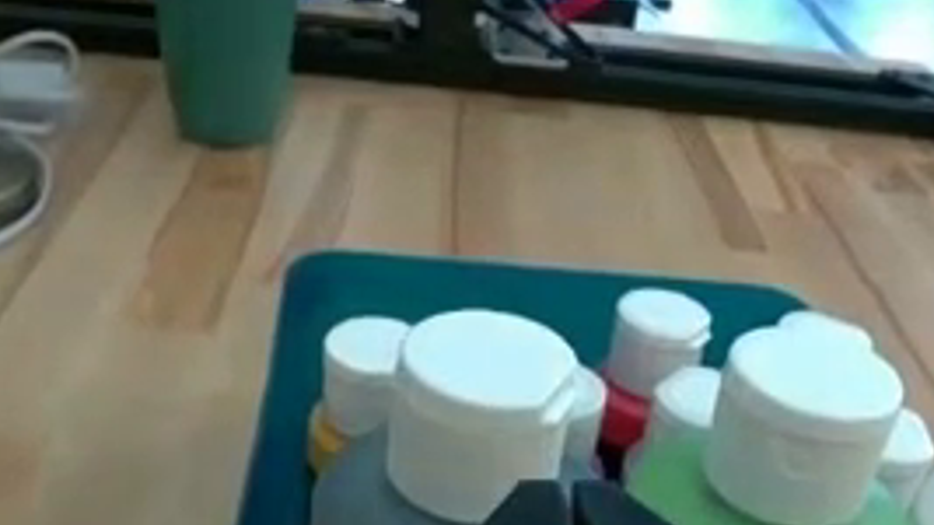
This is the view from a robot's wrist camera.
Prompt: For my lab report, what is the width of the white cap at (484, 365)?
Response: Approx. 25 millimetres.

Prompt: Of the white cap at (484, 365) and the tray, which sits deeper in the scene?
Response: The tray.

